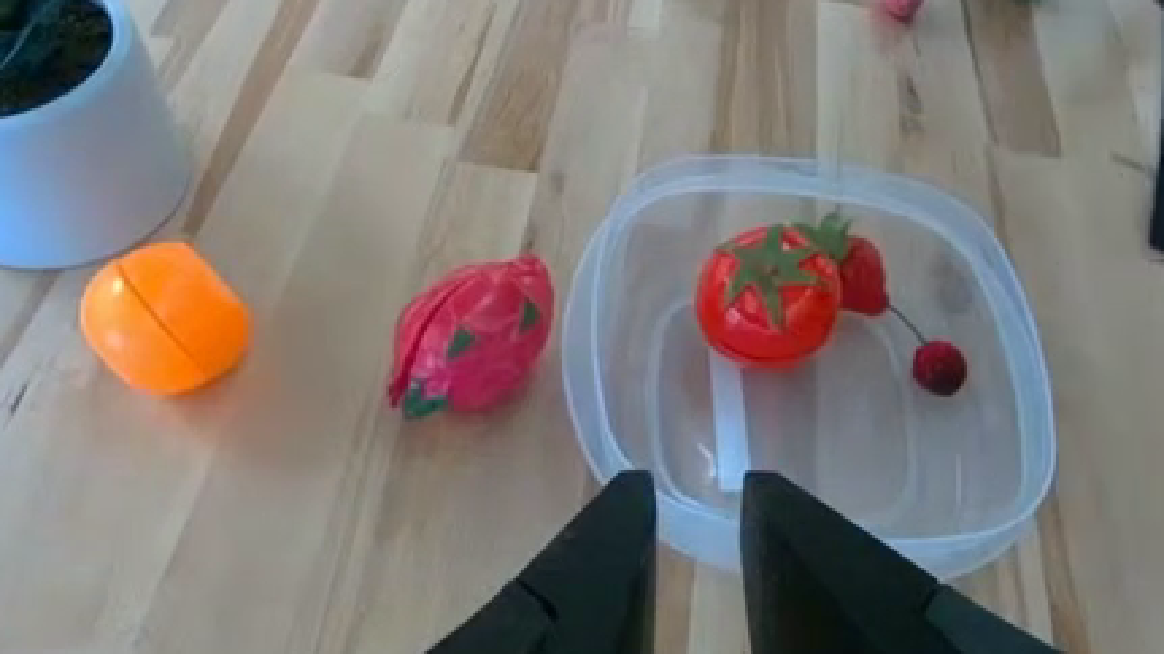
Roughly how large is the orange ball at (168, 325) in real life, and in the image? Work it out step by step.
Physical size ≈ 5.0 cm
Opposite edges: (108, 265), (217, 374)
Apparent size = √((217 − 108)² + (374 − 265)²) = 154 px
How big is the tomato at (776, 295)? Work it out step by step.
Physical size ≈ 5.6 cm
Opposite edges: (701, 321), (839, 274)
Apparent size = √((839 − 701)² + (321 − 274)²) = 146 px
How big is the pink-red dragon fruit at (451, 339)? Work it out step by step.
Physical size ≈ 5.5 cm
Opposite edges: (395, 347), (550, 327)
Apparent size = √((550 − 395)² + (347 − 327)²) = 156 px
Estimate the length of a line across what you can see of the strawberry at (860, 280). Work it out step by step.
Physical size ≈ 4.7 cm
Opposite edges: (825, 216), (880, 316)
Apparent size = √((880 − 825)² + (316 − 216)²) = 114 px
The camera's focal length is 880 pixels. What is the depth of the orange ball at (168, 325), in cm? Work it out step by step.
Depth = focal length × physical size ÷ apparent size = 880 × 5.0 ÷ 154 = 28.6 cm
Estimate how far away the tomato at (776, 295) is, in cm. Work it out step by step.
Depth = focal length × physical size ÷ apparent size = 880 × 5.6 ÷ 146 = 33.8 cm
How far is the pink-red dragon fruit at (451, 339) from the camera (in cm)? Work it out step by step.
Depth = focal length × physical size ÷ apparent size = 880 × 5.5 ÷ 156 = 31.0 cm
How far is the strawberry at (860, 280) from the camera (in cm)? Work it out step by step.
Depth = focal length × physical size ÷ apparent size = 880 × 4.7 ÷ 114 = 36.3 cm
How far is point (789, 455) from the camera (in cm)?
33.8
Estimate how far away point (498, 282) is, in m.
0.311
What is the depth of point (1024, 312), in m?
0.382
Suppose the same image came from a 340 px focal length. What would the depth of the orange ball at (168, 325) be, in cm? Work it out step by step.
Depth = focal length × physical size ÷ apparent size = 340 × 5.0 ÷ 154 = 11.0 cm
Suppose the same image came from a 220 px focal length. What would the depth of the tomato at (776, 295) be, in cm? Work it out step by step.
Depth = focal length × physical size ÷ apparent size = 220 × 5.6 ÷ 146 = 8.4 cm
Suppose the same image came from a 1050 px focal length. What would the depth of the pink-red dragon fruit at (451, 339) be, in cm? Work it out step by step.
Depth = focal length × physical size ÷ apparent size = 1050 × 5.5 ÷ 156 = 37.0 cm
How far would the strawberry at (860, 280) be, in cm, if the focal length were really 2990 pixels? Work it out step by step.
Depth = focal length × physical size ÷ apparent size = 2990 × 4.7 ÷ 114 = 123.3 cm
